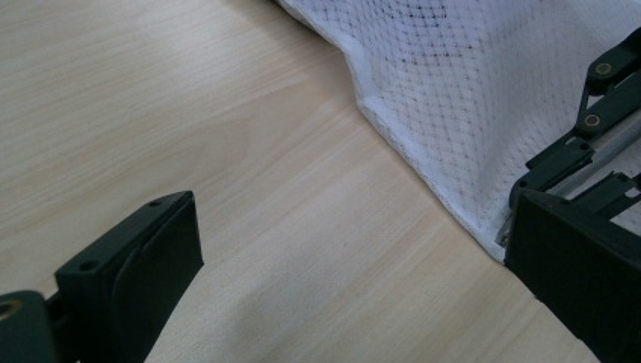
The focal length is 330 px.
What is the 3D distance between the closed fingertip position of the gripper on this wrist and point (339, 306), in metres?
0.057

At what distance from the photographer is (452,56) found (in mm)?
207

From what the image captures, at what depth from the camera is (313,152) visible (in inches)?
7.17

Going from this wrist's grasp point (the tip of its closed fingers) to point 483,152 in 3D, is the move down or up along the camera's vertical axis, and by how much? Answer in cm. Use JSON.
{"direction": "up", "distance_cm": 2.3}

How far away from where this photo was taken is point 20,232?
0.484 feet

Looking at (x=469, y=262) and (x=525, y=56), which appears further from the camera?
(x=525, y=56)

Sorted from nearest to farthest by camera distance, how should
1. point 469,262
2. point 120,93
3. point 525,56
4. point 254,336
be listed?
point 254,336
point 469,262
point 120,93
point 525,56

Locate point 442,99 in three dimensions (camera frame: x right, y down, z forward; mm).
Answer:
(74, -49, 197)

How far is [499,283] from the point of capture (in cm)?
15.4

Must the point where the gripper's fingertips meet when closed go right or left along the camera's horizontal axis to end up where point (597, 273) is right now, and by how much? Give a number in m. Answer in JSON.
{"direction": "right", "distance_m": 0.044}

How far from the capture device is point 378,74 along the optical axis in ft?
0.642

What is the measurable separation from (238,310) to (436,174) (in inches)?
4.76

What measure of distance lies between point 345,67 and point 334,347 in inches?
6.56

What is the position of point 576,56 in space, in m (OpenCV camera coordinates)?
(0.173, -0.083, 0.218)

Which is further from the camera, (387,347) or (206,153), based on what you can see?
(206,153)

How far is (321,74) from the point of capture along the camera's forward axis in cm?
21.2

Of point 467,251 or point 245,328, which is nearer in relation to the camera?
point 245,328

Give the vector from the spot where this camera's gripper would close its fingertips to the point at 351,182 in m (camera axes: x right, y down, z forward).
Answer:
(0.007, -0.006, 0.062)

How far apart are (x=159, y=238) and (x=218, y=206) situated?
0.088 meters

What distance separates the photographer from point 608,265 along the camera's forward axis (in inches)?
2.43

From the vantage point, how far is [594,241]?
0.065m

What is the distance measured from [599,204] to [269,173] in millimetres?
143

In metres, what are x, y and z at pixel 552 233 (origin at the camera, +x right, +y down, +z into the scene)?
(0.054, 0.012, 0.075)

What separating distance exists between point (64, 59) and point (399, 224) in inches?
8.76

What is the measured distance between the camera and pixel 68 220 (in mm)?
152

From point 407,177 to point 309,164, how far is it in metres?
0.054

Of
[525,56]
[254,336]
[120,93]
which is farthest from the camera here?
[525,56]
